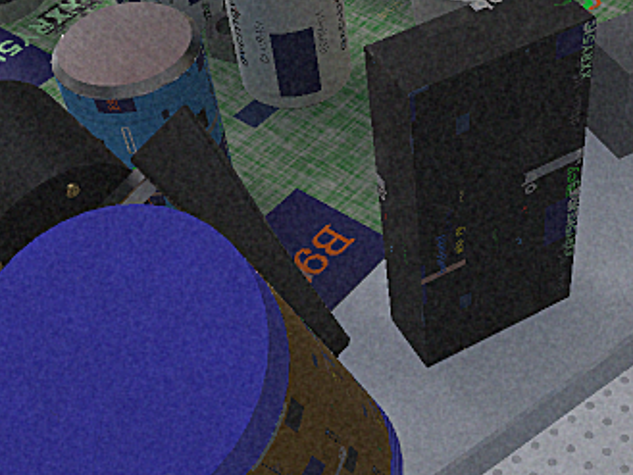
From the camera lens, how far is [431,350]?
0.513 metres

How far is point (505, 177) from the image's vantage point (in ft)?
1.486

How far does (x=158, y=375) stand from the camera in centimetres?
22.6

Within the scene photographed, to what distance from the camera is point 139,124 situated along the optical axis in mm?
530

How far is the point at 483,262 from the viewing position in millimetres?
486

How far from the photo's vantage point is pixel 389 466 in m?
0.333

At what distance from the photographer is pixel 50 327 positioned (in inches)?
9.30
